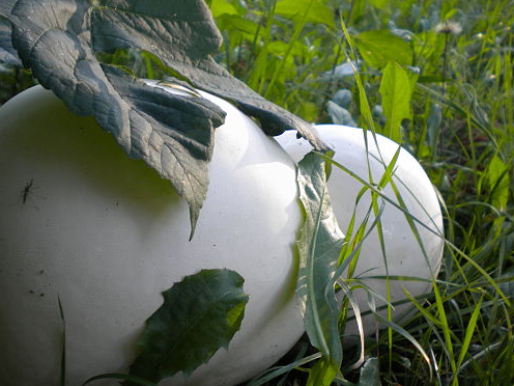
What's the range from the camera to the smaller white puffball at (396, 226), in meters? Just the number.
0.888
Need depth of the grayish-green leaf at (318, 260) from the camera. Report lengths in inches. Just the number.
30.9
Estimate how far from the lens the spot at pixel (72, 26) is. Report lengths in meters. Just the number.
0.709
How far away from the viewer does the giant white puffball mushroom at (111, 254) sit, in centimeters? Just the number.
72.1
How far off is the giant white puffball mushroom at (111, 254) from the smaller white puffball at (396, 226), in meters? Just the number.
0.288
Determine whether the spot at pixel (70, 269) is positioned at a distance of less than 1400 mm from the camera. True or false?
True
